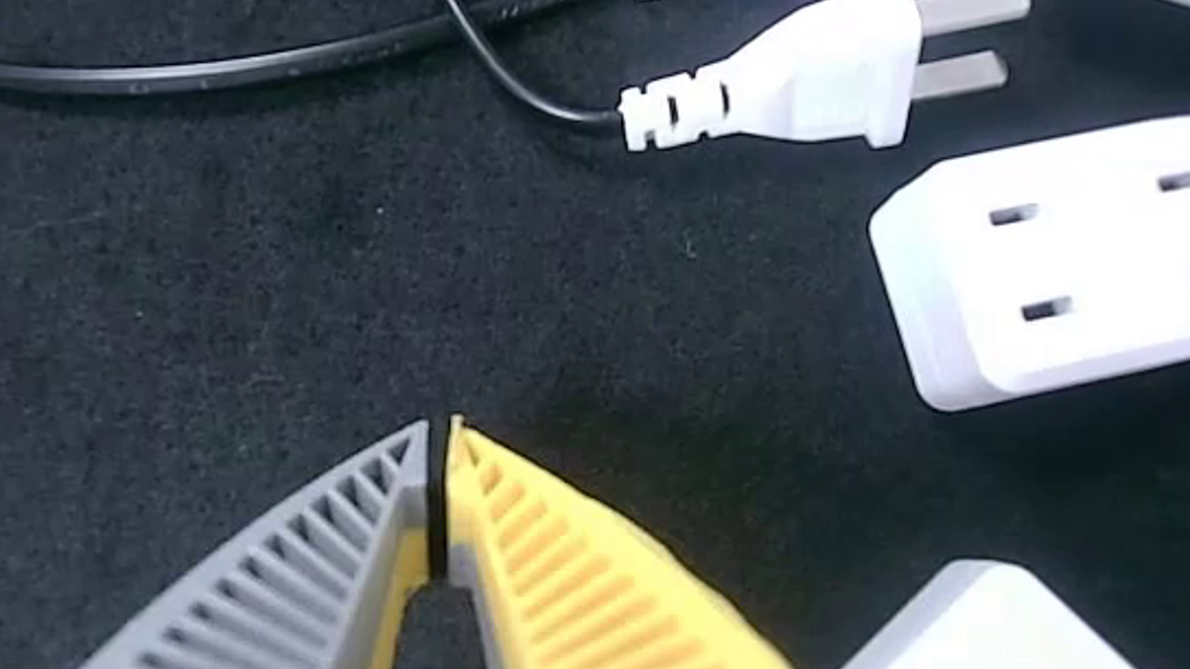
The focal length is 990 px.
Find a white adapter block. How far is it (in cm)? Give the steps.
Position in the image: (1044, 265)
Edge pixels: (1034, 145), (1081, 383)
Size in the image = √((1081 - 1034)² + (383 - 145)²) = 243 px
True size ≈ 2.9 cm
Depth = focal length · true size / size in the image = 990 · 2.9 / 243 = 11.8 cm
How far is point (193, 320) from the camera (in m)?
0.153
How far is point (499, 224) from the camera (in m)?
0.150
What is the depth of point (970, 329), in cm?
11.7
